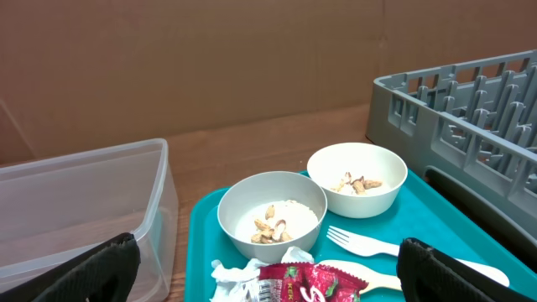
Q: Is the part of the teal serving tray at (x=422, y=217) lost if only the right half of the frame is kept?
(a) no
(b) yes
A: a
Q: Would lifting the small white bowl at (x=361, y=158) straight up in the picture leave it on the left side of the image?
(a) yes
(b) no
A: b
